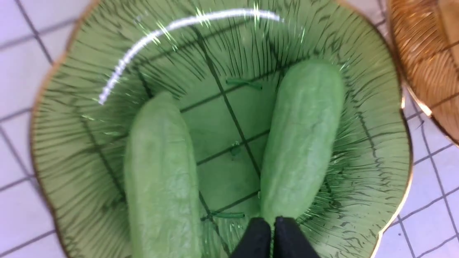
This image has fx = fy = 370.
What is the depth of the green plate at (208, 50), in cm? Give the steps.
Real size ≈ 25.6 cm
Edges: (31, 148), (410, 148)
Size in the image = 410 − 31 = 379 px
Depth = focal length × real size ÷ size in the image = 370 × 25.6 ÷ 379 = 25.0 cm
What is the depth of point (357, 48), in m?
0.27
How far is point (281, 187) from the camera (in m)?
0.25
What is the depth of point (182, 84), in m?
0.26
